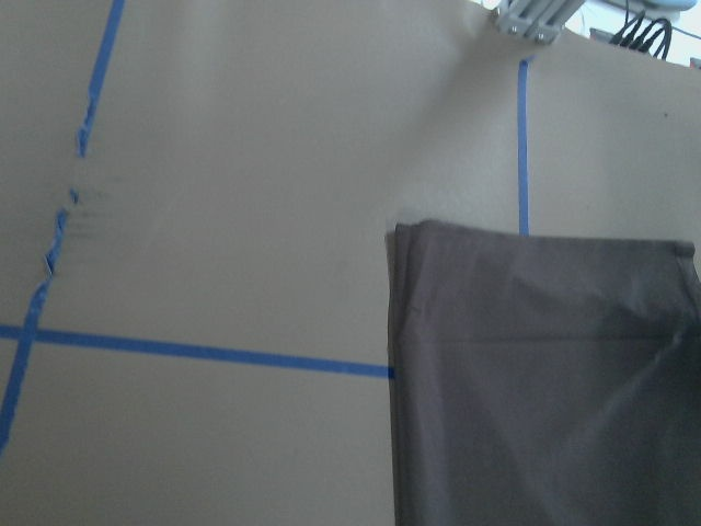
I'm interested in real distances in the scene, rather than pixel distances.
how far is it point 88,33 to point 161,221
Tell me briefly.
Straight-line distance, point 88,33 to point 161,221: 7.2 inches.
How much is the distance from point 514,103 to point 548,509? Answer in a sentence.
Measured in 3D, the distance from point 514,103 to point 548,509 is 15.3 inches.
Distance of point 76,194 from the lens? Answer in a sentence.
Point 76,194 is at a depth of 15.7 inches.
Estimate depth: point 548,509. Answer in a sentence.
Point 548,509 appears at a camera distance of 16.8 inches.
What is the Euclidean distance between point 76,194 and point 364,311? Answer in a sentence.
Measured in 3D, the distance from point 76,194 to point 364,311 is 9.8 inches.
Can you tell me which is farther away, point 514,103 or point 88,33? Answer in a sentence.
Of point 514,103 and point 88,33, the more remote from the camera is point 514,103.
Tell me how far into the scene point 153,180 sits, measured from the camera. Answer in a sentence.
The range from the camera to point 153,180 is 16.4 inches.
please estimate depth for point 161,221
Answer in a sentence.
The camera sees point 161,221 at a depth of 16.1 inches.
